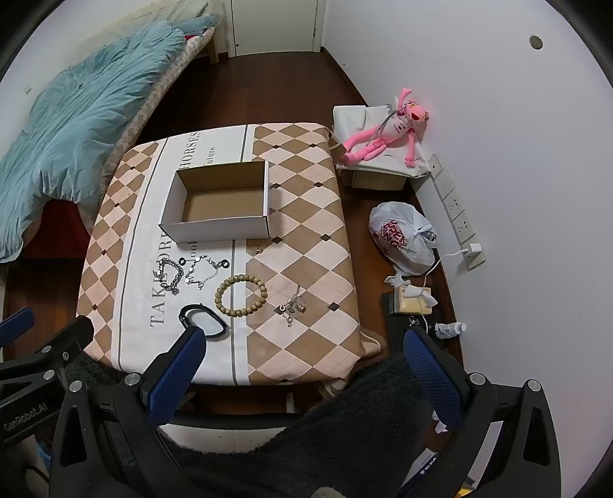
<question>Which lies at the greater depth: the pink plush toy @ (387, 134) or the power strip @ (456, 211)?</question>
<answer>the pink plush toy</answer>
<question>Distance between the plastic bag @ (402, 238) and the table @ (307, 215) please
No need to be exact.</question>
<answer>~0.43m</answer>
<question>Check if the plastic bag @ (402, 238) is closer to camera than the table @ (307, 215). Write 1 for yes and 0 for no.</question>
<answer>0</answer>
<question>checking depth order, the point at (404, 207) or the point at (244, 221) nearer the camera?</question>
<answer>the point at (244, 221)</answer>
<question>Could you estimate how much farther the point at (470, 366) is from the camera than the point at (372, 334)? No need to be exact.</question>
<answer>~0.18m</answer>
